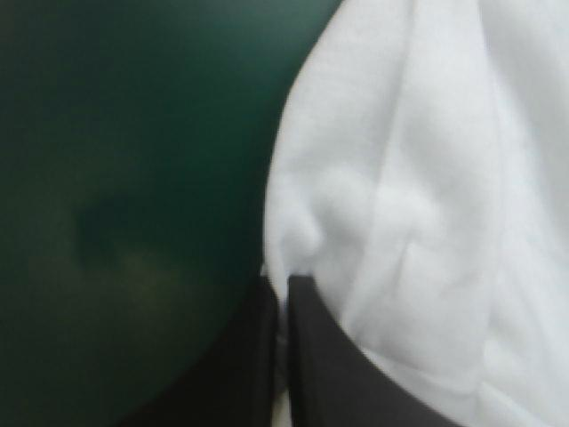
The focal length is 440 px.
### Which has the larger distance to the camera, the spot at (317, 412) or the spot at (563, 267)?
The spot at (563, 267).

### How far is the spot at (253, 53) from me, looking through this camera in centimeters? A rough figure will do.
11 centimeters.

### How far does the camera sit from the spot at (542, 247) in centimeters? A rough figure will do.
12 centimeters.

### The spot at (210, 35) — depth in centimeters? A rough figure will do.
11 centimeters.

